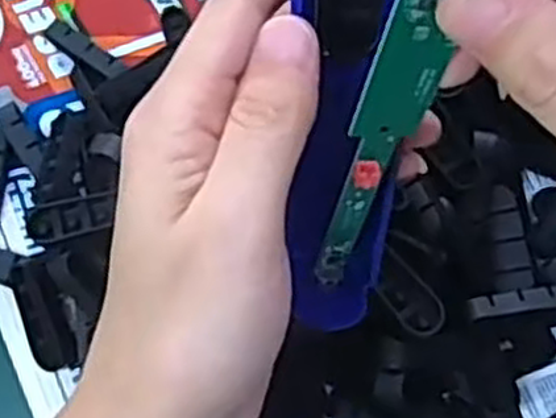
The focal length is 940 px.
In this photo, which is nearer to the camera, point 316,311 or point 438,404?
point 316,311

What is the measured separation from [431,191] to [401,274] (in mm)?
39

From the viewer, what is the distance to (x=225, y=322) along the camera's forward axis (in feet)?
0.761

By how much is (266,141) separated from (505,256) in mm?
193

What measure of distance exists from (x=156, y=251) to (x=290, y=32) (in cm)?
6.7

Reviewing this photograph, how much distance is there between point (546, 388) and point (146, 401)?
0.762 ft

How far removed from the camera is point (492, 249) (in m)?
0.398

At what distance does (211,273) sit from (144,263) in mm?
18

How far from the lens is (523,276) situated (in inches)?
15.60

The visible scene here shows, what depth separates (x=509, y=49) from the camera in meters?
0.216

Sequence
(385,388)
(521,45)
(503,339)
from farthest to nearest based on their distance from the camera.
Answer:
1. (503,339)
2. (385,388)
3. (521,45)

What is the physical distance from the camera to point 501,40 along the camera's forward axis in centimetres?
21.7

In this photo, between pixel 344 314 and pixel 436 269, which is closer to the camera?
pixel 344 314

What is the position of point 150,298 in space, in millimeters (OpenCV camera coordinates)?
(-32, 22, 236)

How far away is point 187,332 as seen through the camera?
0.233 m

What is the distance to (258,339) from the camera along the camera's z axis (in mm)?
238

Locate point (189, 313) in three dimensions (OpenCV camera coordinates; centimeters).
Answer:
(-2.2, 2.6, 23.3)

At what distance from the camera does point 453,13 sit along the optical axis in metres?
0.218

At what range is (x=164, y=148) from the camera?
0.243 meters

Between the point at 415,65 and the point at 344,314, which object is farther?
the point at 344,314

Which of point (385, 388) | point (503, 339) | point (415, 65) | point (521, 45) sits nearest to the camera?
point (521, 45)

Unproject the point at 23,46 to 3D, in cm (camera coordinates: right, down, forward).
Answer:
(-12.1, -7.7, 44.3)

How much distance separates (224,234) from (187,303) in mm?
20
